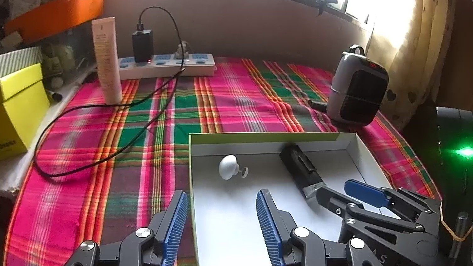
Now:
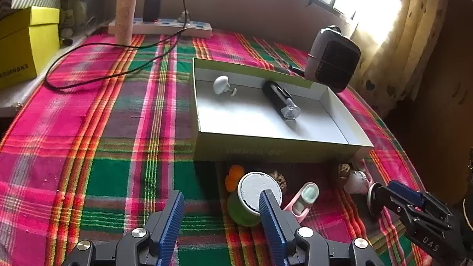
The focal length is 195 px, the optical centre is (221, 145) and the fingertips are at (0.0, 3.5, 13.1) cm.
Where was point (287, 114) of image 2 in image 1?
[310, 195]
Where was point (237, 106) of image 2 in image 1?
[249, 192]
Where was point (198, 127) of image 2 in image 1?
out of view
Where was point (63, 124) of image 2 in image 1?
[59, 231]
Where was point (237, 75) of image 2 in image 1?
[248, 144]
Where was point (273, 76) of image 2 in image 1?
[293, 136]
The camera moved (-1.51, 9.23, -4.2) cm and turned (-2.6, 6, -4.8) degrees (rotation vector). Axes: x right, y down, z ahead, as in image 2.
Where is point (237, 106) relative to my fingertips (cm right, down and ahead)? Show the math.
Match in image 1: (249, 192)
Lens distortion: small
With the camera's turn undone = (249, 192) rotated by (2.6, -6, 4.8) degrees = (225, 184)
Parallax in y = 184 - 106 = 78 px
Pixels from centre = 184 - 145 = 39 px
Depth = (focal length · move down - pixels from centre · move ahead) / parallax = (195 · 9.23 - 39 · (-4.2)) / 78 = (1799.85 - (-163.8)) / 78 = 1963.65 / 78 = 25.2 cm
Right of the camera ≈ 2.1 cm
Down from the camera ≈ -5.2 cm
From the fingertips = (right, down, depth) - fingertips = (2.1, -5.2, 25.2) - (0.0, 3.5, 13.1) = (2.1, -8.7, 12.1) cm
Between the fingers? no
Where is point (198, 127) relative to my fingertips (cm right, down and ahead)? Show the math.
Match in image 1: out of view, so can't triangulate
Estimated depth ≈ 15.3 cm
Right of the camera = (x - centre x) · depth / focal length = (198 - 221) · 15.3 / 195 = -1.8 cm
Down from the camera = (y - centre y) · depth / focal length = (127 - 145) · 15.3 / 195 = -1.4 cm
From the fingertips = (right, down, depth) - fingertips = (-1.8, -1.4, 15.3) - (0.0, 3.5, 13.1) = (-1.8, -4.9, 2.2) cm
Between the fingers? no
